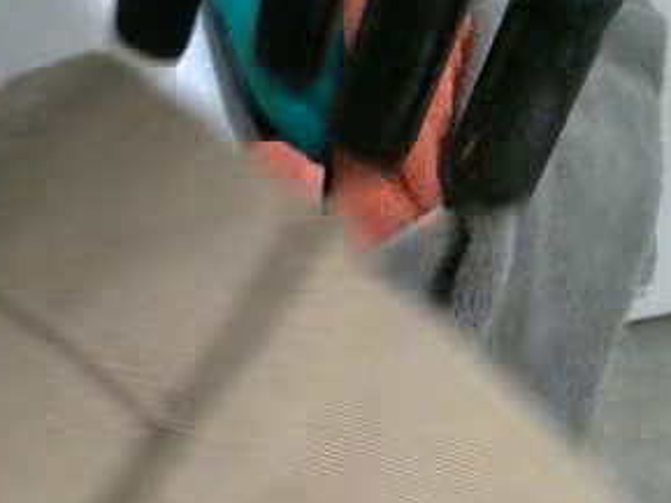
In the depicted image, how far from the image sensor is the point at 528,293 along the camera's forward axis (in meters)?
0.48

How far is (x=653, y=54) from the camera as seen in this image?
60.7cm

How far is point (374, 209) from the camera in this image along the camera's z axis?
1.349ft

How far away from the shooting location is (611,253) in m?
0.54

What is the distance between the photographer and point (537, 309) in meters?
0.49

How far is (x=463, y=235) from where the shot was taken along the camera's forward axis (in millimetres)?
418

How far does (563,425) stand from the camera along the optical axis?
50.0 centimetres

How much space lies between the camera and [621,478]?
0.76m
